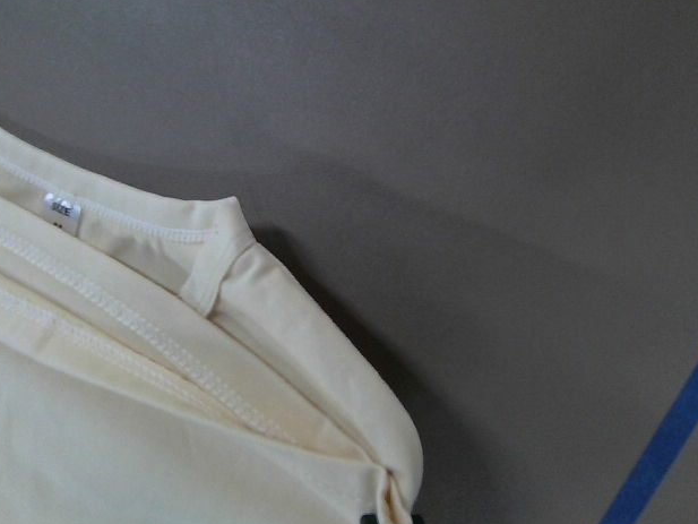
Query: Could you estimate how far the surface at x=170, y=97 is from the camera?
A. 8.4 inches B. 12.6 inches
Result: A
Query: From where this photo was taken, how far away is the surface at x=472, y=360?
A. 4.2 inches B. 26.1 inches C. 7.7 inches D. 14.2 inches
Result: C
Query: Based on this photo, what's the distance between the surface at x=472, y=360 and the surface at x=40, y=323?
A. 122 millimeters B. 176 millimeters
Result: B
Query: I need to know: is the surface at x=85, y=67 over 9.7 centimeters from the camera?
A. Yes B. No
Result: A
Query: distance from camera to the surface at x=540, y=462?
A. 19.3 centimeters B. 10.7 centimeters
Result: A
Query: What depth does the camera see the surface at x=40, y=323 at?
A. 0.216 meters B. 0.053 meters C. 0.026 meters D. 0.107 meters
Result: A
